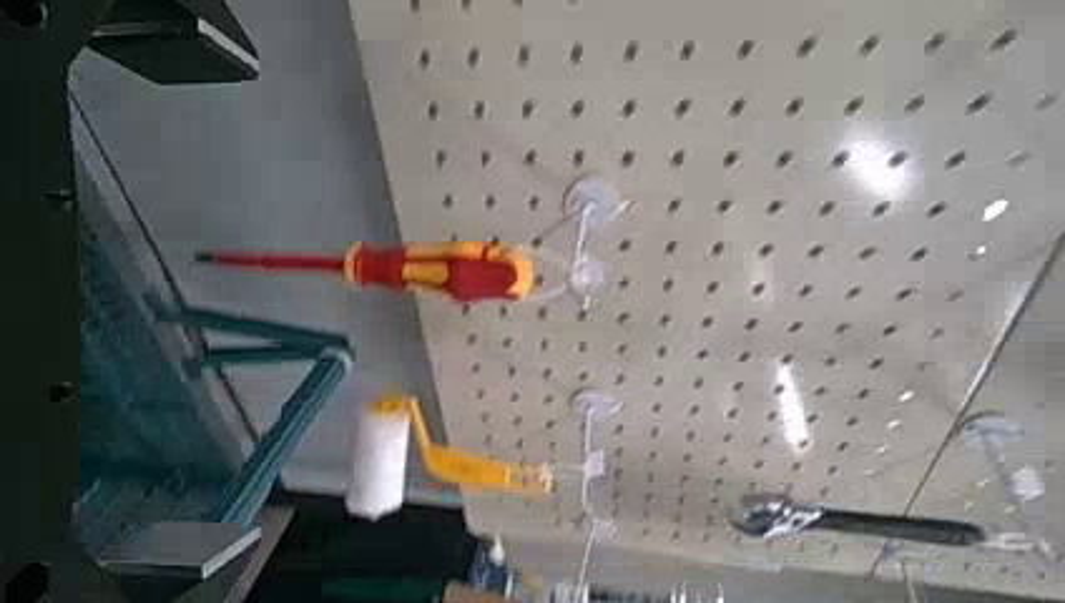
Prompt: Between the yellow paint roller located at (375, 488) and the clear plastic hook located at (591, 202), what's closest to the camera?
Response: clear plastic hook

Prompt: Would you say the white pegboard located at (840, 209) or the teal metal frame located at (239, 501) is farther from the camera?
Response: white pegboard

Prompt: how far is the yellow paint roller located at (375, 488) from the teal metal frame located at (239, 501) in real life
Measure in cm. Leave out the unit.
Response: 18.6

